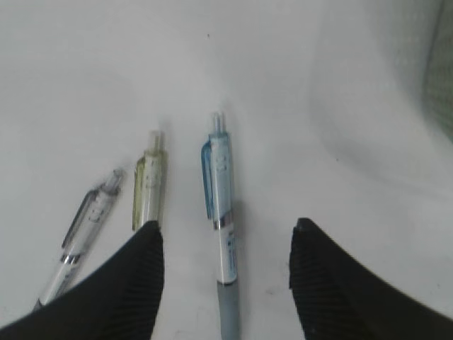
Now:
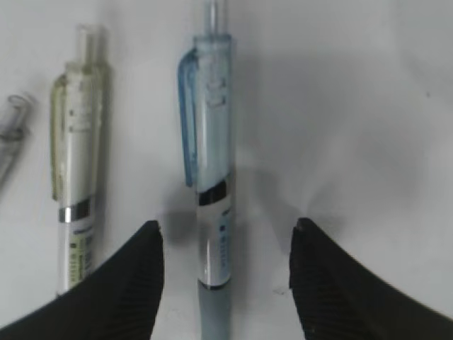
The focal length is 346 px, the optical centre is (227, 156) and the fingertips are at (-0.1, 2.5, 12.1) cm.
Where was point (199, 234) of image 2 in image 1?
[216, 248]
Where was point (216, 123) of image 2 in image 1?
[222, 180]
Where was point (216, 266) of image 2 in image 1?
[226, 269]
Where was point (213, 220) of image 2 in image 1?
[223, 238]
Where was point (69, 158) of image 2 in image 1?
[143, 202]
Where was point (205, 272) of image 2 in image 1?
[220, 273]
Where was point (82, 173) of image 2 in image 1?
[150, 211]
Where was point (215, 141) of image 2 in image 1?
[222, 190]
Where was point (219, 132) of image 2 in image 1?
[224, 185]
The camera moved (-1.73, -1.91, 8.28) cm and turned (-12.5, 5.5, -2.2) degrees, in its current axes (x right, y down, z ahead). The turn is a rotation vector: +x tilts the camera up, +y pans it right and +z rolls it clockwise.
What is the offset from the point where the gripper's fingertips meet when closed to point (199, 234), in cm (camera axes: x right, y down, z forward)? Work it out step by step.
Same point in image 1: (216, 248)
Lens distortion: small
Corrected for the turn = (216, 248) rotated by (12.5, -5.5, 2.2) degrees = (181, 170)
Parallax in y = 170 - 234 = -64 px
Pixels from centre = 170 - 156 = 14 px
Depth = (focal length * move down - pixels from centre * move ahead) / parallax = (346 * (-1.91) - 14 * 8.28) / (-64) = (-660.86 - 115.92) / (-64) = -776.78 / (-64) = 12.1 cm
Right of the camera = (x - centre x) * depth / focal length = (199 - 227) * 12.1 / 346 = -1.0 cm
Down from the camera = (y - centre y) * depth / focal length = (234 - 156) * 12.1 / 346 = 2.7 cm
Offset = (right, down, depth) - fingertips = (-1.0, 2.7, 12.1) - (-0.1, 2.5, 12.1) = (-0.9, 0.2, 0.0) cm
Is that point where the fingertips would close? yes
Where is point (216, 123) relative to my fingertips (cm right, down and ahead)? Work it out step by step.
Same point in image 1: (222, 180)
Lens distortion: small
Corrected for the turn = (222, 180) rotated by (12.5, -5.5, 2.2) degrees = (189, 103)
Parallax in x = 189 - 216 = -27 px
Pixels from centre = 189 - 227 = -38 px
Depth = (focal length * move right - pixels from centre * move ahead) / parallax = (346 * (-1.73) - (-38) * 8.28) / (-27) = (-598.58 - (-314.64)) / (-27) = -283.94 / (-27) = 10.5 cm
Right of the camera = (x - centre x) * depth / focal length = (216 - 227) * 10.5 / 346 = -0.3 cm
Down from the camera = (y - centre y) * depth / focal length = (123 - 156) * 10.5 / 346 = -1.0 cm
Offset = (right, down, depth) - fingertips = (-0.3, -1.0, 10.5) - (-0.1, 2.5, 12.1) = (-0.2, -3.5, -1.6) cm
Is that point where the fingertips would close? no
